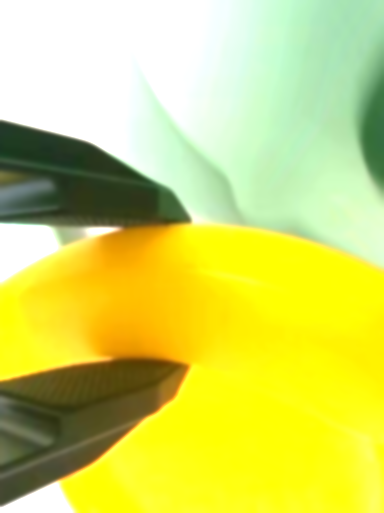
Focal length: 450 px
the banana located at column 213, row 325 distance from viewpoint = 10.5 cm
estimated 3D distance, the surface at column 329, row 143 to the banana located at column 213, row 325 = 12.3 cm
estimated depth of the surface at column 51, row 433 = 8.0 cm
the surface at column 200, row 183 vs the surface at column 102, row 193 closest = the surface at column 102, row 193
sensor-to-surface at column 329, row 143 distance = 19.3 cm
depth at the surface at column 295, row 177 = 20.2 cm
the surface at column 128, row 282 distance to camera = 11.0 cm
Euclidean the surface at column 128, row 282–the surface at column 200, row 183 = 11.1 cm
